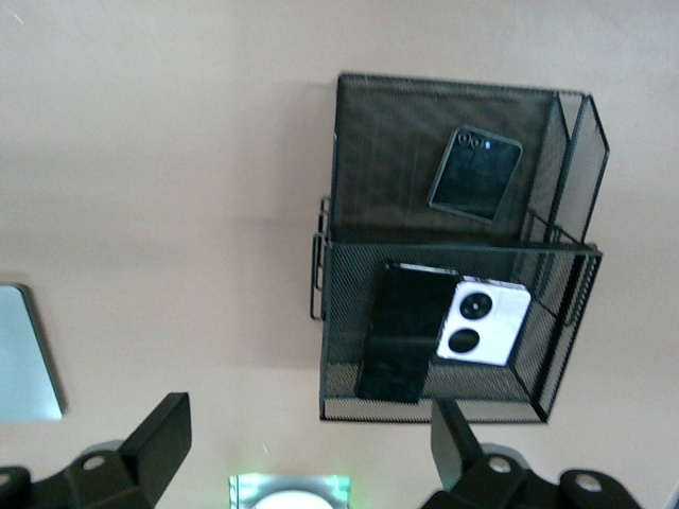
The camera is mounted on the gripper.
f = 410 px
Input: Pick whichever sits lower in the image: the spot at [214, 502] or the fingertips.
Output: The spot at [214, 502]
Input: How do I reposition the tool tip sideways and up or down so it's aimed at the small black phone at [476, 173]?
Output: Right: 6.0in / up: 4.5in
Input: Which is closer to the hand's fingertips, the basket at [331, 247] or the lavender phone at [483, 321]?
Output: The basket
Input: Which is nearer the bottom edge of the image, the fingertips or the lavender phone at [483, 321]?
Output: The fingertips
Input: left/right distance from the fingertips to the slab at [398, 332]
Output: Right: 2.7in
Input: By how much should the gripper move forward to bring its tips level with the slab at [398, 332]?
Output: 9.1in
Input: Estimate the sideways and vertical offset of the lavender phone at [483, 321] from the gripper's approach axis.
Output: Right: 5.9in / down: 1.2in
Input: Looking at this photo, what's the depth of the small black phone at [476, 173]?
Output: 16.6in
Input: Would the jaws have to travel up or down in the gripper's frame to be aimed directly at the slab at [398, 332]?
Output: Down
